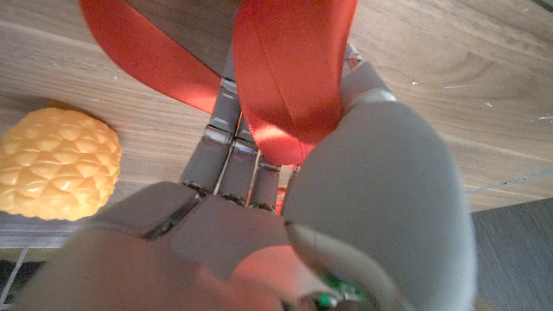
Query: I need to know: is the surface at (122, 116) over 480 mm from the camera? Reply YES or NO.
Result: NO
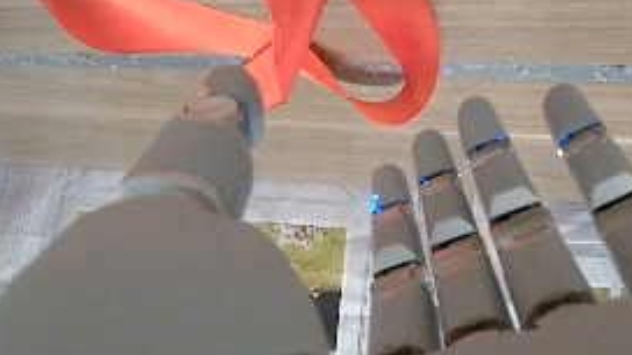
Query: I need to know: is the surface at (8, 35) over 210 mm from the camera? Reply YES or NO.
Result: YES
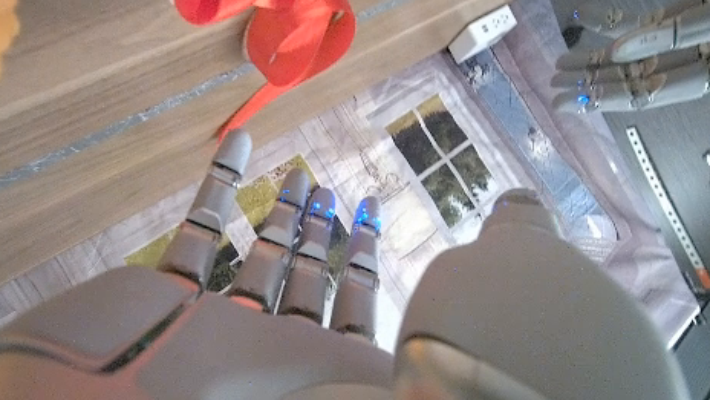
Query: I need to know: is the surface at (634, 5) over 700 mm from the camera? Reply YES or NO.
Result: YES
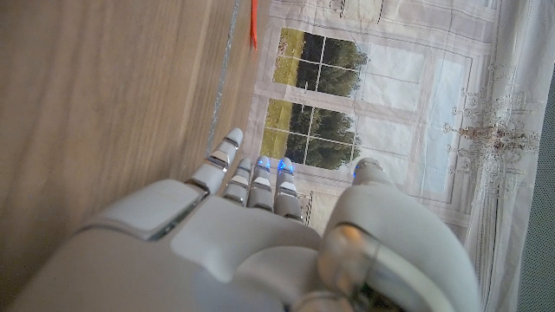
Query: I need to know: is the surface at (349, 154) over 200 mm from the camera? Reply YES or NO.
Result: YES
